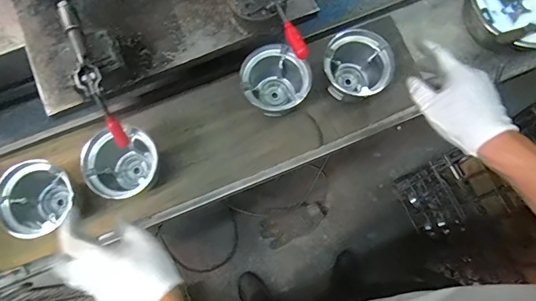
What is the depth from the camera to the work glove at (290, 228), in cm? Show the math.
Edge pixels: (262, 238), (324, 206)
Actual size parallel to the image plane ≈ 24.0 cm
Size in the image = √((324 - 262)² + (238 - 206)²) = 70 px
Focal length ≈ 390 px
Distance = focal length × actual size / size in the image = 390 × 24.0 / 70 = 133.7 cm
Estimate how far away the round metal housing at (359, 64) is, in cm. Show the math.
Edge pixels: (323, 64), (395, 64)
Actual size parallel to the image plane ≈ 10.4 cm
Size in the image = 395 - 323 = 72 px
Distance = focal length × actual size / size in the image = 390 × 10.4 / 72 = 56.3 cm
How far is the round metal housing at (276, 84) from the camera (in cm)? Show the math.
Edge pixels: (239, 76), (312, 76)
Actual size parallel to the image plane ≈ 10.6 cm
Size in the image = 312 - 239 = 73 px
Distance = focal length × actual size / size in the image = 390 × 10.6 / 73 = 56.6 cm
